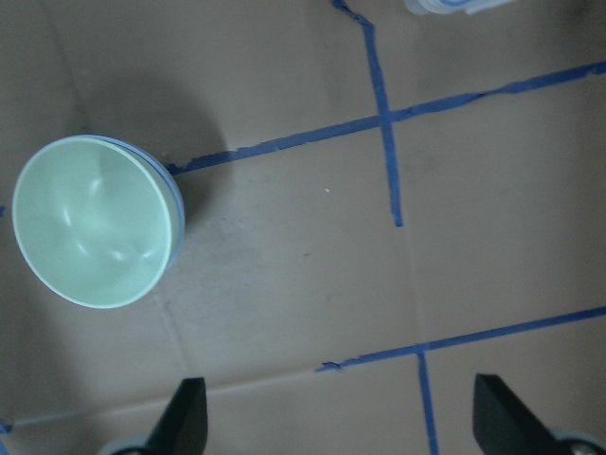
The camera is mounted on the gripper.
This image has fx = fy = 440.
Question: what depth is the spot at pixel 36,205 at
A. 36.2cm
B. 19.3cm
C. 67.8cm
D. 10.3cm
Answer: A

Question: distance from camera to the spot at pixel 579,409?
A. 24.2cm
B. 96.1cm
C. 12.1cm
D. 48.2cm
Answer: D

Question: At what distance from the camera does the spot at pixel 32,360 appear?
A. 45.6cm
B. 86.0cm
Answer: A

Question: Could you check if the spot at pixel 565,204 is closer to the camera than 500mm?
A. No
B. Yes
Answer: B

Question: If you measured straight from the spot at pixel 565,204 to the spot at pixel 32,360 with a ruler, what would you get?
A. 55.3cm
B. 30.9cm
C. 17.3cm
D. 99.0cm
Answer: A

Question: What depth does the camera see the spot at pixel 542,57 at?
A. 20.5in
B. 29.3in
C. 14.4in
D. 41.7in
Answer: C

